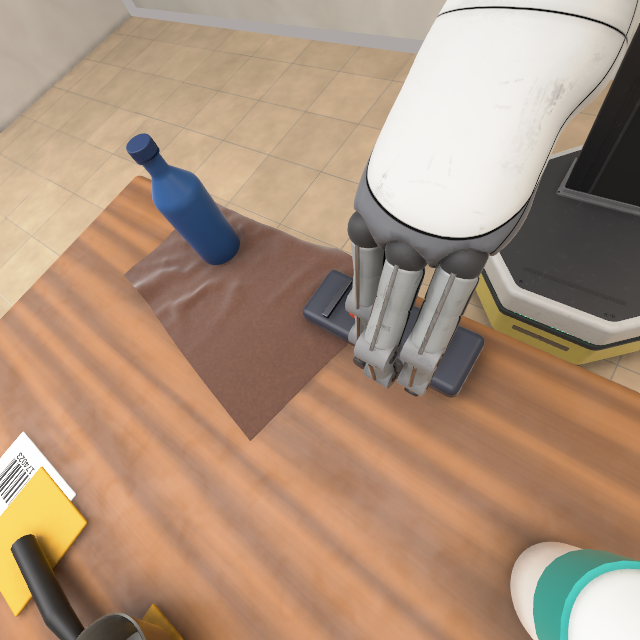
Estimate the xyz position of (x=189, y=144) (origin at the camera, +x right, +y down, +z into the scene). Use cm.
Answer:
(-66.3, -89.1, 187.7)

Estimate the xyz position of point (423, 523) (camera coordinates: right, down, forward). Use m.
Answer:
(0.092, 0.181, 0.329)

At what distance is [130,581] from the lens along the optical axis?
1.204 feet

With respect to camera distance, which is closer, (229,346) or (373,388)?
(373,388)

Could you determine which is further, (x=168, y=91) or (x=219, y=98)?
(x=168, y=91)

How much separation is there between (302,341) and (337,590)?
0.241 meters

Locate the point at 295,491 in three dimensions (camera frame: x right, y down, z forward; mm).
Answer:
(-24, 170, 366)

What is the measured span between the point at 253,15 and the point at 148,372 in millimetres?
2600

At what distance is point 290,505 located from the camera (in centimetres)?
36.2

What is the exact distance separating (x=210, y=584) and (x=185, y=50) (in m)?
2.849

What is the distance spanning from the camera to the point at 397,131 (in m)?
0.143

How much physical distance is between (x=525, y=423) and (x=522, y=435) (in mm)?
12

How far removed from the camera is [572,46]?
116 millimetres

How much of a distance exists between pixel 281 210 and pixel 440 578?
141.4 cm

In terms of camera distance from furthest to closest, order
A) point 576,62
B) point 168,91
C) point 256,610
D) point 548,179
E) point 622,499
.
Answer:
point 168,91 → point 548,179 → point 256,610 → point 622,499 → point 576,62

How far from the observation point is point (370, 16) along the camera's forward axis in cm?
183.4

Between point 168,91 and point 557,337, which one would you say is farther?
point 168,91

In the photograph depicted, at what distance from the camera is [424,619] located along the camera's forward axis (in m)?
0.301

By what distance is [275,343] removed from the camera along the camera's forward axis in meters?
0.442

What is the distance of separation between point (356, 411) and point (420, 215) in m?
0.281

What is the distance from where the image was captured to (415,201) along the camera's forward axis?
139mm

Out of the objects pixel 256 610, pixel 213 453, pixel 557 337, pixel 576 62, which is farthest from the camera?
pixel 557 337

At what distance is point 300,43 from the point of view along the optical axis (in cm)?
203.0
